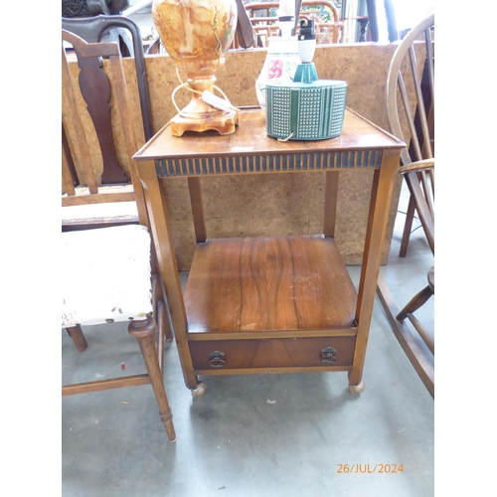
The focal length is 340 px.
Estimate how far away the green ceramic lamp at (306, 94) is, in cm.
65.9
